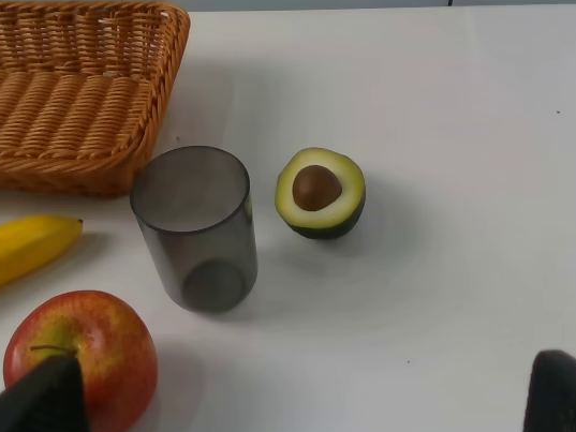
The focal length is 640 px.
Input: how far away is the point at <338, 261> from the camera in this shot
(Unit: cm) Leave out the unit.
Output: 45.2
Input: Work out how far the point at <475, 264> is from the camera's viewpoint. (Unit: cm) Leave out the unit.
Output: 44.5
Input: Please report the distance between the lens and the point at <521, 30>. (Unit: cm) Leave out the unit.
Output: 61.8
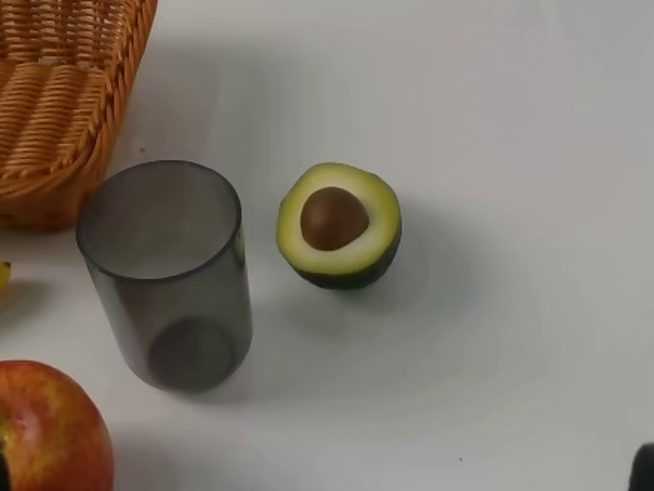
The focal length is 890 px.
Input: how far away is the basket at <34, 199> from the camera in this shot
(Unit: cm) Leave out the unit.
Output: 46.4
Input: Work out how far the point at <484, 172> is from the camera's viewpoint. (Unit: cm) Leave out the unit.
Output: 52.0
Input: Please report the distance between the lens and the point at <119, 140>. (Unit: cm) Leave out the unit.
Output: 54.7
